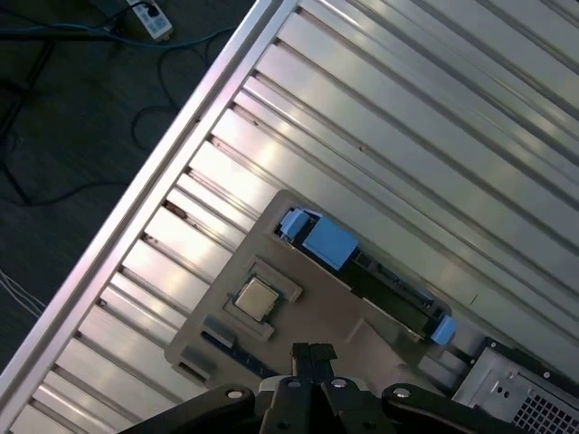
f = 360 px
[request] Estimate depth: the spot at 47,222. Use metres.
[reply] Roughly 1.182 metres.
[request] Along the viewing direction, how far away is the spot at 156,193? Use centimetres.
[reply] I'd estimate 36.0 centimetres.
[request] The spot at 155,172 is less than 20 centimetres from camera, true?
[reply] no
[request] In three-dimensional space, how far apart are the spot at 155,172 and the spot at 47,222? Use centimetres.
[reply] It's about 106.0 centimetres.
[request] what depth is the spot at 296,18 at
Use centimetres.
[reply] 36.5 centimetres.
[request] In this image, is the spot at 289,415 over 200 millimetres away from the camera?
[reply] no
